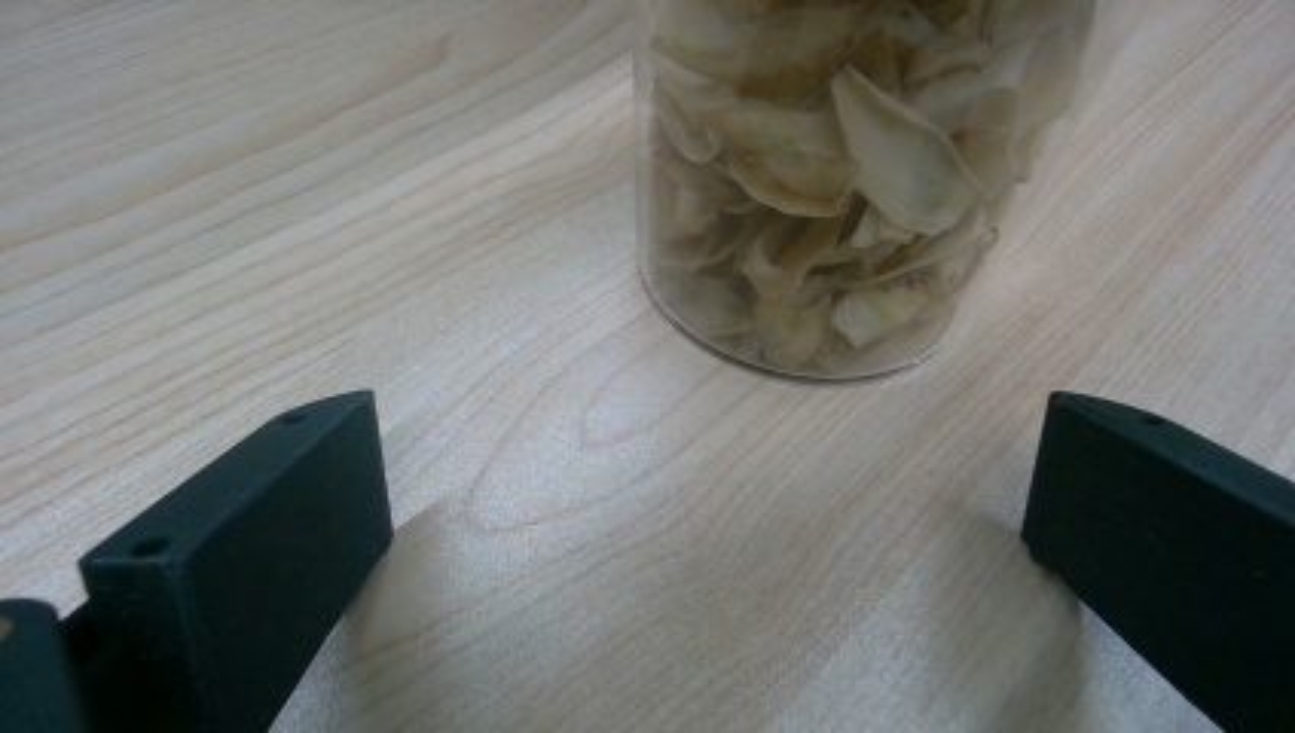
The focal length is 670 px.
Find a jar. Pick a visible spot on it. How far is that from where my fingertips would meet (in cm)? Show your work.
Where the fingertips would meet: at (704, 410), depth ≈ 11.4 cm
Jar: at (844, 117), depth ≈ 10.2 cm
Ahead = object depth - fingertip depth = 10.2 - 11.4 = -1.2 cm
Right of the fingertips ≈ 2.1 cm
Down from the fingertips ≈ -4.6 cm
Total distance = √(ahead² + right² + down²) = √((-1.2)² + 2.1² + (-4.6)²) = 5.2 cm
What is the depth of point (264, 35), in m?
0.227
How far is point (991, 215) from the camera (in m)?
0.118
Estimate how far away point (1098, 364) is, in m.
0.151
